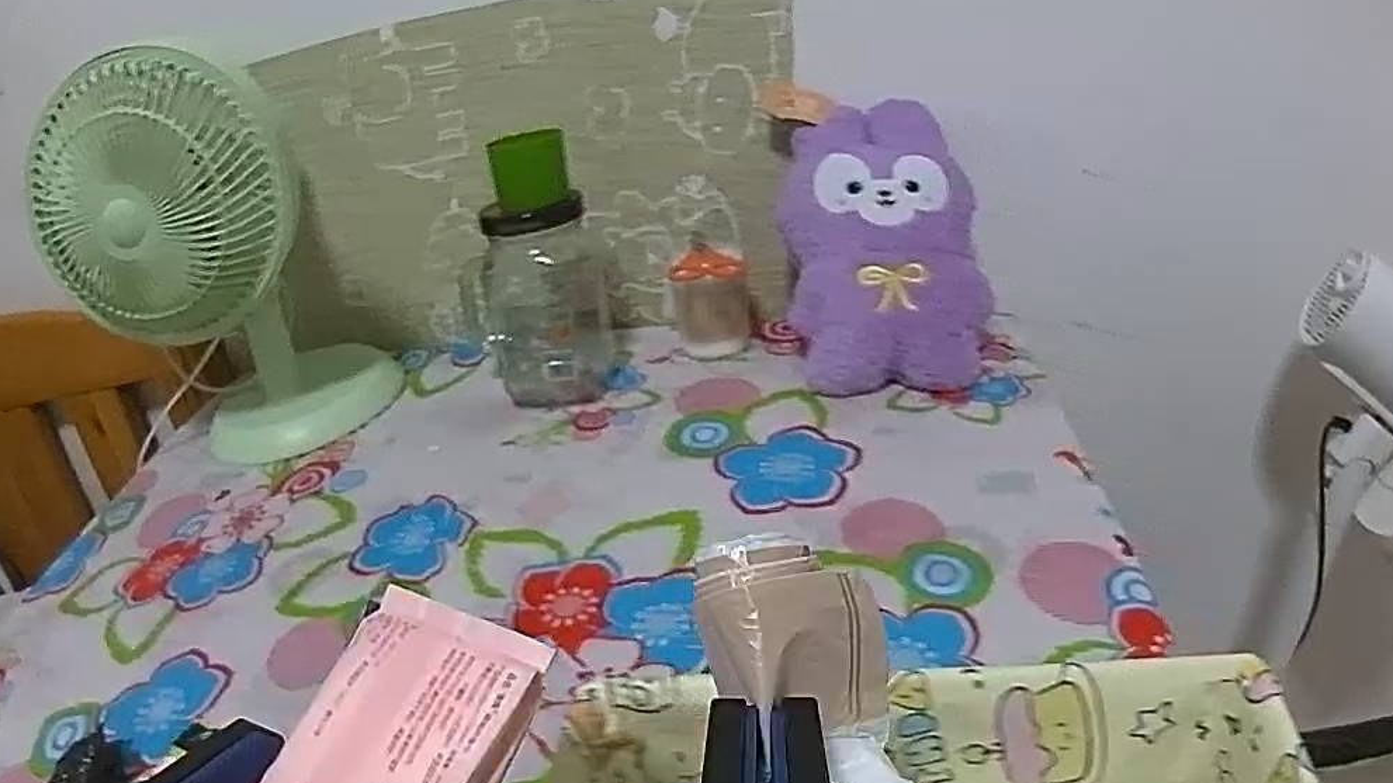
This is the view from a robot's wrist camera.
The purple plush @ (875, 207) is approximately 12 cm in width.
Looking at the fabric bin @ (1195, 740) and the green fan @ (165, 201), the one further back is the green fan.
